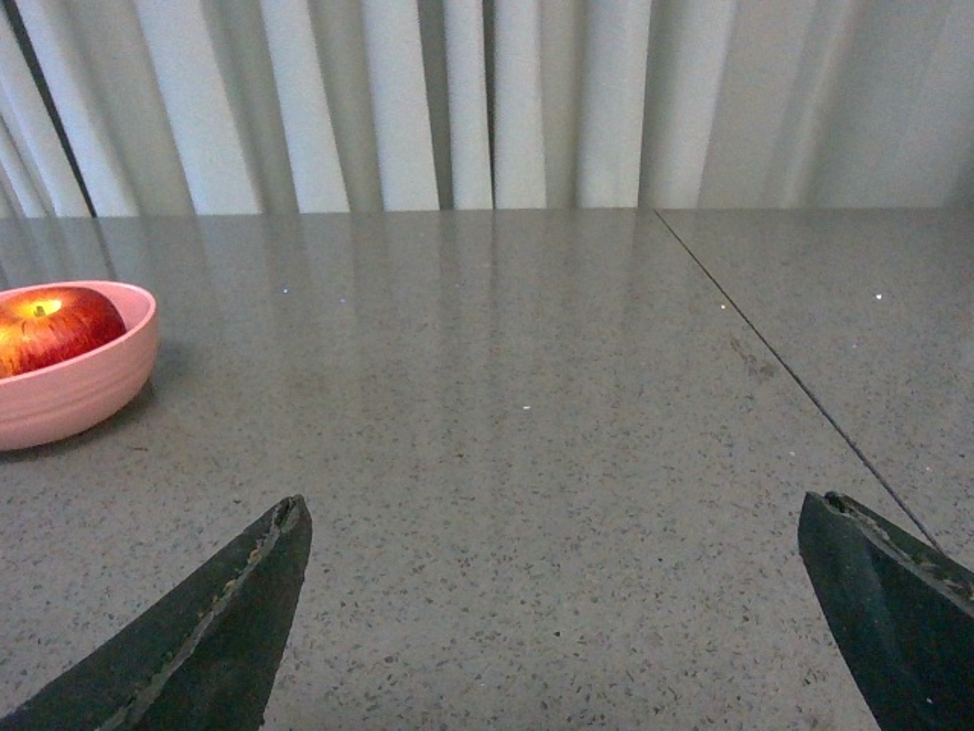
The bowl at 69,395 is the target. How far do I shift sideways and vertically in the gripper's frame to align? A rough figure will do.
left by 0.22 metres, down by 0.09 metres

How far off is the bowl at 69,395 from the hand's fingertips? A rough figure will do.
0.29 metres

